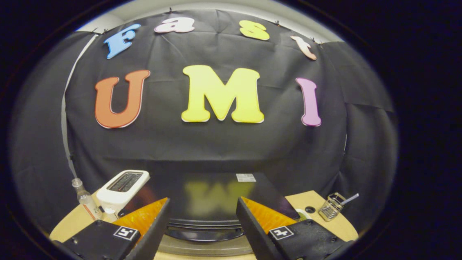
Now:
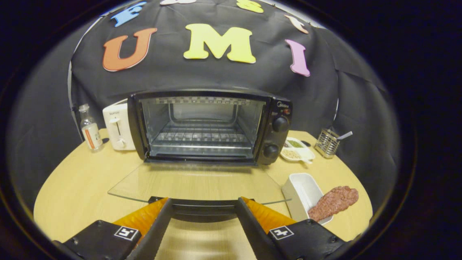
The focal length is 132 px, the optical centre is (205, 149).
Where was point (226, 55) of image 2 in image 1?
[230, 115]
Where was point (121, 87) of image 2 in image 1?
[116, 150]
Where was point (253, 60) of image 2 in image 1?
[261, 119]
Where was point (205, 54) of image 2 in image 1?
[207, 116]
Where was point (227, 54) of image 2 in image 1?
[231, 114]
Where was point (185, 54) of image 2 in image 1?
[183, 116]
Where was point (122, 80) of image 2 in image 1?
[116, 142]
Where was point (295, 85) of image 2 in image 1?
[304, 140]
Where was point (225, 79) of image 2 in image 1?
[229, 147]
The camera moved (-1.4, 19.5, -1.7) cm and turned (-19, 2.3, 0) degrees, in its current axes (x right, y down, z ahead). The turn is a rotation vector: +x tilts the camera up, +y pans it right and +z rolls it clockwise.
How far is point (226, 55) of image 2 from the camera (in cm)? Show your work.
Match in image 1: (230, 115)
Lens distortion: too large to triangulate
Estimated depth ≈ 46.6 cm
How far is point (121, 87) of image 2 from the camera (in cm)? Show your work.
Match in image 1: (116, 150)
Lens distortion: too large to triangulate
Estimated depth ≈ 48.3 cm
